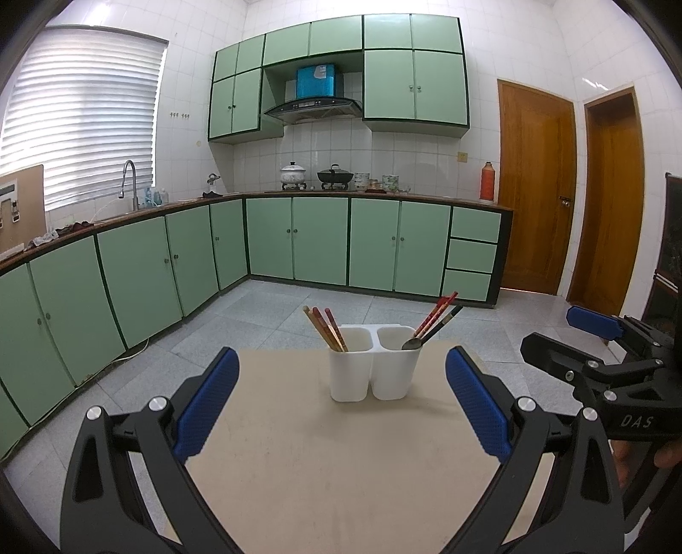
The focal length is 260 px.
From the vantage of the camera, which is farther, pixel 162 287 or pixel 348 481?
pixel 162 287

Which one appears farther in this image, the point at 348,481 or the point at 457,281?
the point at 457,281

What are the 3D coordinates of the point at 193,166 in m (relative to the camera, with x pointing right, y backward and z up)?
(-1.413, -2.023, 1.066)

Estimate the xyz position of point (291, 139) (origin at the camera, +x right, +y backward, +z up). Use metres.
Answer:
(-0.518, -2.352, 1.412)

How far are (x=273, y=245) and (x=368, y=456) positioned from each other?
6.717 feet

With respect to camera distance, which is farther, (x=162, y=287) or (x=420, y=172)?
(x=420, y=172)

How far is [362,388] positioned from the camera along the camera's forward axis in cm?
42.7

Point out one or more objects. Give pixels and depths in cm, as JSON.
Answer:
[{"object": "white two-compartment holder", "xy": [374, 367], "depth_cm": 40.9}, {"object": "beige table", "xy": [333, 465], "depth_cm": 31.0}, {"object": "dark spoon", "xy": [412, 343], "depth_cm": 39.1}]

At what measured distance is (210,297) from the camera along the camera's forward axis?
1829mm

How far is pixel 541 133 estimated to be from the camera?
1.617 metres

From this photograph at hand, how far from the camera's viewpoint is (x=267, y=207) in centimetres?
207.8

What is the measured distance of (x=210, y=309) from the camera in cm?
178.7

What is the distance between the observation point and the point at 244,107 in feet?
6.204

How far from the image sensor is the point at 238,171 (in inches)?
103.45

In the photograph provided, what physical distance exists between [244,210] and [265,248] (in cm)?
39.7

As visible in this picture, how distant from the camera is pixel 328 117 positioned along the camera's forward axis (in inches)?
85.81

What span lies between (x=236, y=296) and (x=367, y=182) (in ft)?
4.512

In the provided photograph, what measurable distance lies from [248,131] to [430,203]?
5.554ft
